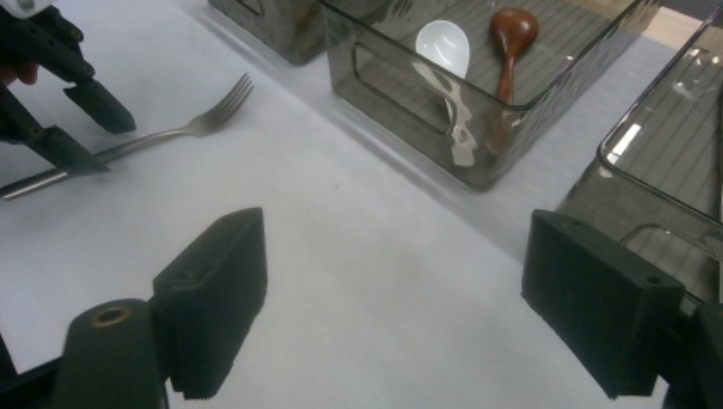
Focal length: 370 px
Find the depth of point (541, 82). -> Approximately 29.6 cm.
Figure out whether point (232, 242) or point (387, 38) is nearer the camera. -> Point (232, 242).
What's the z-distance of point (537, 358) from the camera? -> Approximately 19.2 cm.
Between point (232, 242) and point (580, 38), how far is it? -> Approximately 36.6 cm.
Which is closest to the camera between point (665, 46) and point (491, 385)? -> Point (491, 385).
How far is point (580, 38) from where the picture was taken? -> Approximately 32.4 cm.
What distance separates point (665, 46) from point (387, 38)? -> Approximately 27.1 cm.
